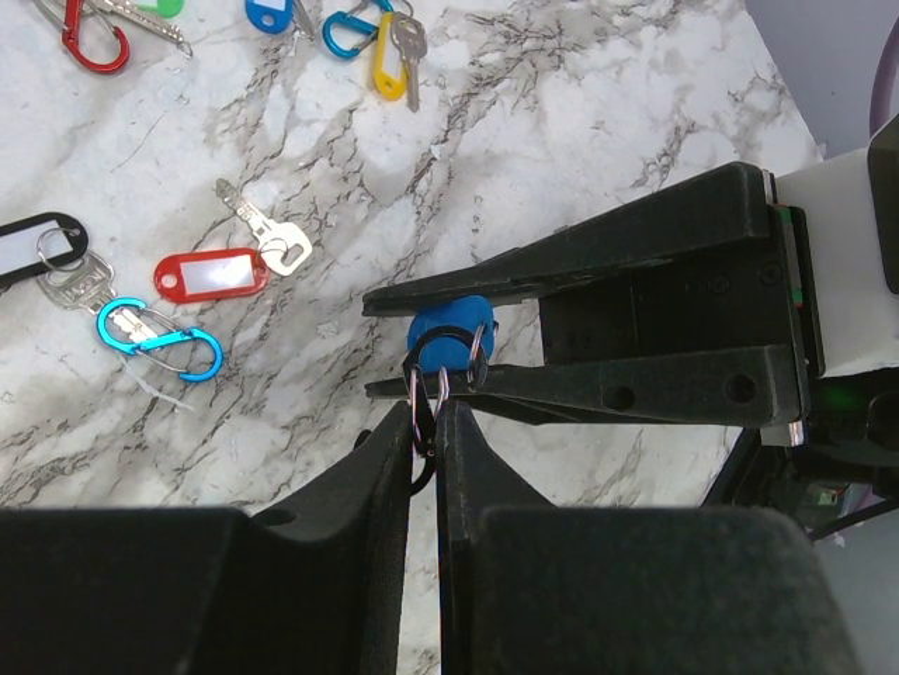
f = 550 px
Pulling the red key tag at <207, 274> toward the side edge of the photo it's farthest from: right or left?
right
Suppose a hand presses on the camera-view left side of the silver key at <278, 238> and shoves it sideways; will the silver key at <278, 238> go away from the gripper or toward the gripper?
toward the gripper
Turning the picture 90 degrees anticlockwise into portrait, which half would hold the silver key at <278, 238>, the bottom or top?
bottom
